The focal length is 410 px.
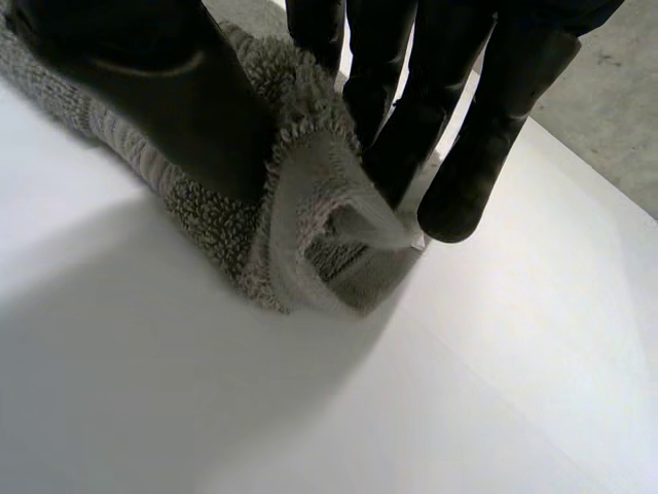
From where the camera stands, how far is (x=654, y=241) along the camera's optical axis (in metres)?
0.497

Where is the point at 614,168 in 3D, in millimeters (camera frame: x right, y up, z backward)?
(407, 106, -566)

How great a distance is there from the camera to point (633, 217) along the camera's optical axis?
20.52 inches

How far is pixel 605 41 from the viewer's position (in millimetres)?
513

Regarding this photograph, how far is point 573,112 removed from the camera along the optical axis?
0.561 metres

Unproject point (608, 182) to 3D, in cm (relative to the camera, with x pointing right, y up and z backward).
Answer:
(39.4, 8.5, -55.9)

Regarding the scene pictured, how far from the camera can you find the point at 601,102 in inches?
21.29

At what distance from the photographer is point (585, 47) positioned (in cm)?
52.5

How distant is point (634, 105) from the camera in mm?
526

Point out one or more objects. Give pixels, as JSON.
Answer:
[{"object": "towel", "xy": [320, 247]}]

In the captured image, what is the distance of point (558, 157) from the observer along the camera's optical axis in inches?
20.89
